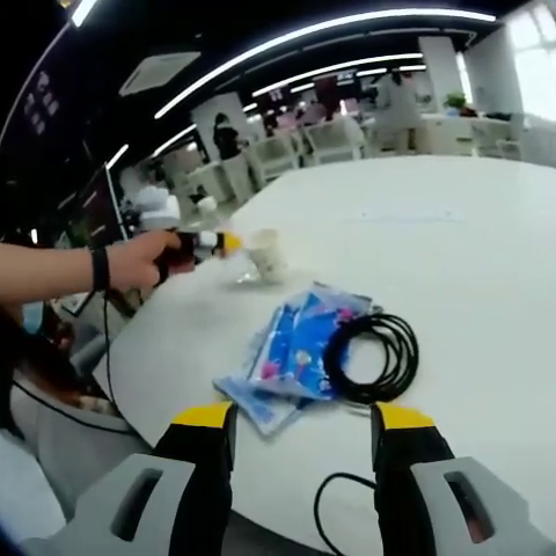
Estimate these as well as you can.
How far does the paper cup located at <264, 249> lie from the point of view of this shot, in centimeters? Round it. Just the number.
40

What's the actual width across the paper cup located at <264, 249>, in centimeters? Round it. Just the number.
5

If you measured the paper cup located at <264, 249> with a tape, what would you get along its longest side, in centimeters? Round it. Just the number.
10

